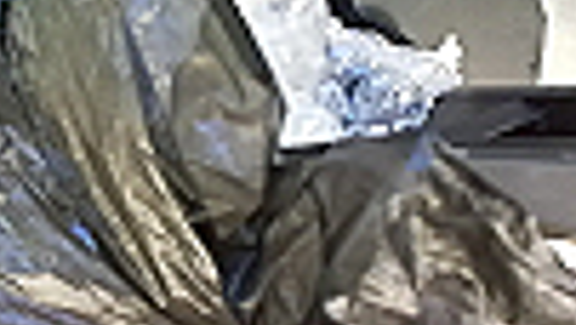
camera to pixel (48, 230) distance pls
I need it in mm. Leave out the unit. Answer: 125
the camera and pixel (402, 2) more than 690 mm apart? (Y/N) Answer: N
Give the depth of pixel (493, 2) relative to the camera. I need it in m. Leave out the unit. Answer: 0.601
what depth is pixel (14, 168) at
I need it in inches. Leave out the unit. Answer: 5.1
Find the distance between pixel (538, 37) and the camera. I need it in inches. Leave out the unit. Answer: 25.0
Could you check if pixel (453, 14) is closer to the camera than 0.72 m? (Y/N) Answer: Y
